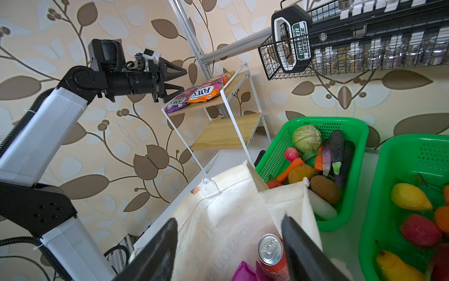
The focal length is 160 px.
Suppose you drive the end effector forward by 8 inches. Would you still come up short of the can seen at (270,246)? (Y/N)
N
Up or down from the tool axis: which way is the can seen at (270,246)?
Down
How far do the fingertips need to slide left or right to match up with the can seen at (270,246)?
Right: 0.086 meters
